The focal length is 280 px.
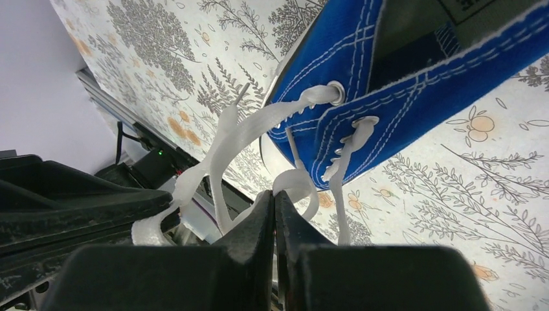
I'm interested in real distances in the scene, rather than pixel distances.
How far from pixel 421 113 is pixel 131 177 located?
487mm

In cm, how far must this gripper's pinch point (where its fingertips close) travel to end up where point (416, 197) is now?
11.7

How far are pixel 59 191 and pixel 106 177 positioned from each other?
1.169 ft

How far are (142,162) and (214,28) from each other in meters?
0.348

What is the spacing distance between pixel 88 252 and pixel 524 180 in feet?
0.626

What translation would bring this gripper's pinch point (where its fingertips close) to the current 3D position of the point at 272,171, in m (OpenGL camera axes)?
(-0.005, 0.004, -0.163)

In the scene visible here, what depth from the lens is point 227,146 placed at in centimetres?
12.9

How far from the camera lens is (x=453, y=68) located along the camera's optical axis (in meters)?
0.075

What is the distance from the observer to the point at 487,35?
66 millimetres

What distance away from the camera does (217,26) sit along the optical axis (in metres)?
0.223

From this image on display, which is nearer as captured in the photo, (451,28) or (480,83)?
(480,83)

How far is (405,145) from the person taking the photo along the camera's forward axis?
123 mm

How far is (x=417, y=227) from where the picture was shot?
22.4cm

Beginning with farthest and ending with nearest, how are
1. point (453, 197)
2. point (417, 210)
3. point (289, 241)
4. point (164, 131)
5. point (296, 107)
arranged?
point (164, 131) → point (417, 210) → point (453, 197) → point (296, 107) → point (289, 241)

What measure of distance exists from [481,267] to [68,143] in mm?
827

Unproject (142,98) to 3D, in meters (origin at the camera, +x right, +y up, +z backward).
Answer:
(-0.213, 0.096, -0.442)

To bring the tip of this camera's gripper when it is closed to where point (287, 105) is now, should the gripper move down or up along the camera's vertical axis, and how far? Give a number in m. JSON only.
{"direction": "up", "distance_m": 0.041}

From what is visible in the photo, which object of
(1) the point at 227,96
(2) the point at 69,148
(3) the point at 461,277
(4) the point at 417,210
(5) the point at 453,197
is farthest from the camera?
(2) the point at 69,148

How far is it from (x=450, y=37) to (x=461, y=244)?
0.545ft

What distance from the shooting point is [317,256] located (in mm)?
33

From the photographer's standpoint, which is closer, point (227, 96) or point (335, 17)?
point (335, 17)

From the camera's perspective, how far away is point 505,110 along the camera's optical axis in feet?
0.432

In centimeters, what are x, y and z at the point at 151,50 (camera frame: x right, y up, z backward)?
(-14.4, 12.4, -31.9)

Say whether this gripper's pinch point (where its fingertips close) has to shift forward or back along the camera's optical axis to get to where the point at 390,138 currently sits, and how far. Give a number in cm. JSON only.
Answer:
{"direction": "back", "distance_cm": 3.3}

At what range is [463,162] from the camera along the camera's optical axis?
162mm

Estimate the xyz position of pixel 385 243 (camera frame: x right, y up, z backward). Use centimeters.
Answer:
(10.4, -8.1, -26.8)

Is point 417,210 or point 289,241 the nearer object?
point 289,241
